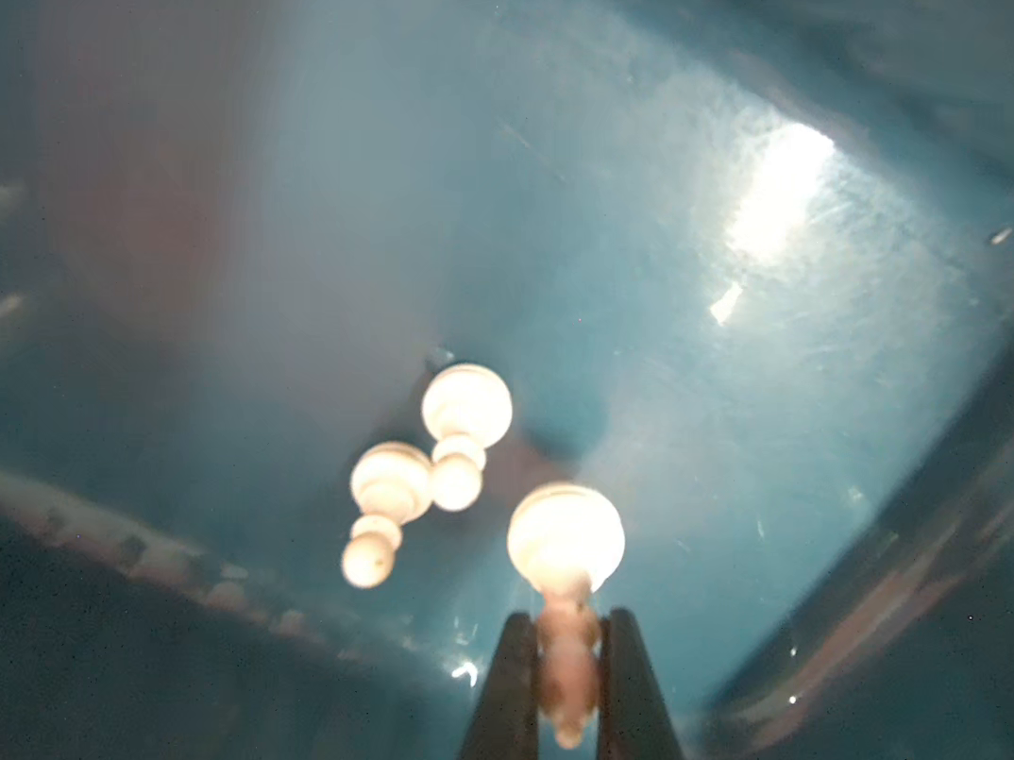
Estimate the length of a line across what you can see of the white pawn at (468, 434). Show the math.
Actual size: about 2.3 cm
Edge pixels: (462, 363), (475, 499)
Size in the image = sqrt((475 - 462)^2 + (499 - 363)^2) = 137 px
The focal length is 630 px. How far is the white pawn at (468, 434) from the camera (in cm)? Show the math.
Distance from the camera = focal length * actual size / size in the image = 630 * 2.3 / 137 = 10.6 cm
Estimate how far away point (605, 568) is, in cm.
10.5
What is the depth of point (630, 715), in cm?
7.1
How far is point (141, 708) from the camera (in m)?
0.119
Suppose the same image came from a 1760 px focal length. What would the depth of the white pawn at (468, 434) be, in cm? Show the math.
Distance from the camera = focal length * actual size / size in the image = 1760 * 2.3 / 137 = 29.5 cm
